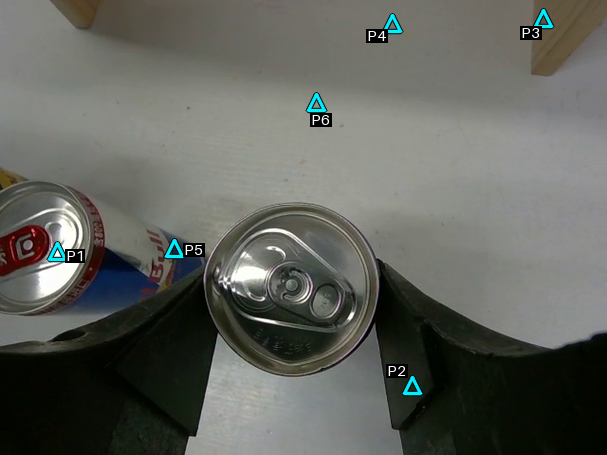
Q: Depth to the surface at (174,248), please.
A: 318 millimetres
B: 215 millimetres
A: B: 215 millimetres
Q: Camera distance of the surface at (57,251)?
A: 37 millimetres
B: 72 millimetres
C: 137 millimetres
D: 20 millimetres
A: C: 137 millimetres
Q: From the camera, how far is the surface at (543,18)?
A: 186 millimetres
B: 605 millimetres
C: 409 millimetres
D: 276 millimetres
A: D: 276 millimetres
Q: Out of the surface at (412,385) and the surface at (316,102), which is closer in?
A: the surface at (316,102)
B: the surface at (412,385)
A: B: the surface at (412,385)
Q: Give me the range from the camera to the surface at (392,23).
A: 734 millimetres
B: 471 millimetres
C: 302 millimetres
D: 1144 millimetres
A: C: 302 millimetres
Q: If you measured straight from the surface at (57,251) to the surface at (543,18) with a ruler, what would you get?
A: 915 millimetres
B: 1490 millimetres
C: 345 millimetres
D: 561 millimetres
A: C: 345 millimetres
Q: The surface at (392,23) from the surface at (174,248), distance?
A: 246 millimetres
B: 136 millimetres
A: A: 246 millimetres
